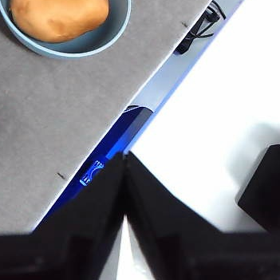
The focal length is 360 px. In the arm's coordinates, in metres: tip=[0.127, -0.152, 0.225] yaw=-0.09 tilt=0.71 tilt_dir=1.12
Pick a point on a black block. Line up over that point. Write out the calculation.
Black block: at (277, 193)
Spot straight below the gripper: (54, 194)
Offset right in the picture ~ 0.240 m
Offset up in the picture ~ 0.001 m
Picture right, in the arm's axes = (cos(yaw), sin(yaw)) = (cos(-0.09), sin(-0.09)) = (0.996, -0.090)
Picture up, in the arm's axes = (-sin(yaw), cos(yaw)) = (0.090, 0.996)
Move = offset right * picture right + offset up * picture up = 0.240 * (0.996, -0.090) + 0.001 * (0.090, 0.996) = (0.239, -0.021) m
Goal = tip + move = (0.127, -0.152) + (0.239, -0.021) = (0.366, -0.173) m
Distance to move = sqrt(0.239**2 + (-0.021)**2) = 0.240 m
Lined up to begin with (within 0.02 m)? 0.240 >= 0.02, so no
